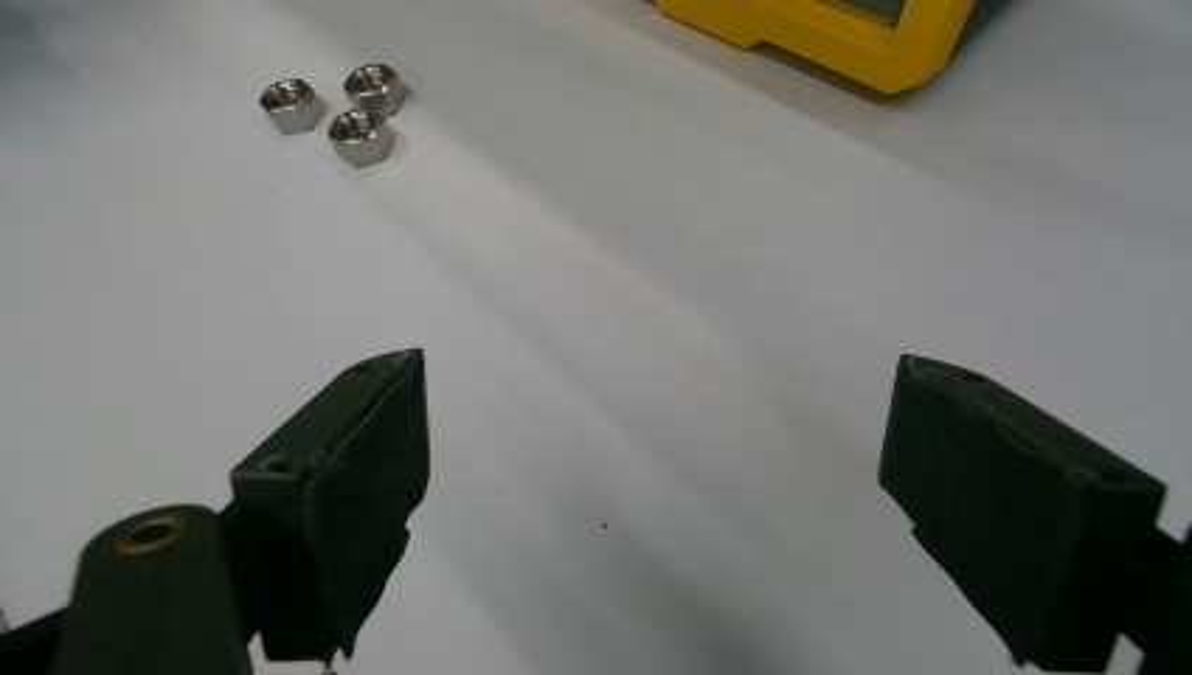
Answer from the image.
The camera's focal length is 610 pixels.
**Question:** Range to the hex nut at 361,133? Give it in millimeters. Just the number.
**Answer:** 254

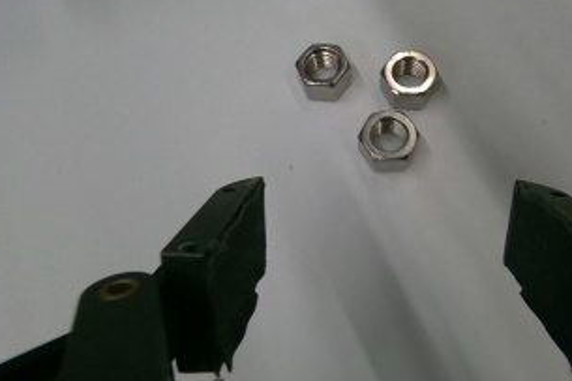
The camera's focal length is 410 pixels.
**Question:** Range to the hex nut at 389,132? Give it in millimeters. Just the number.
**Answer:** 169

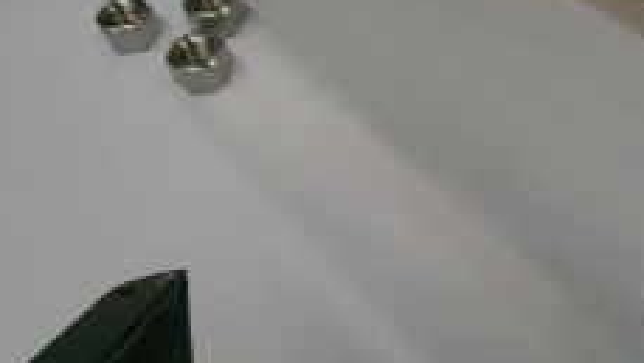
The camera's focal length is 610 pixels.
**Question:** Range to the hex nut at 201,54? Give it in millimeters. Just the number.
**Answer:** 240

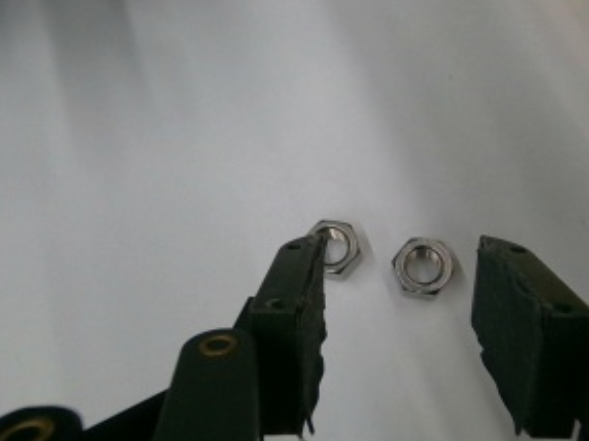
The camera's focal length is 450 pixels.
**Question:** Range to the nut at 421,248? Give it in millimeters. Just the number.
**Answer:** 175

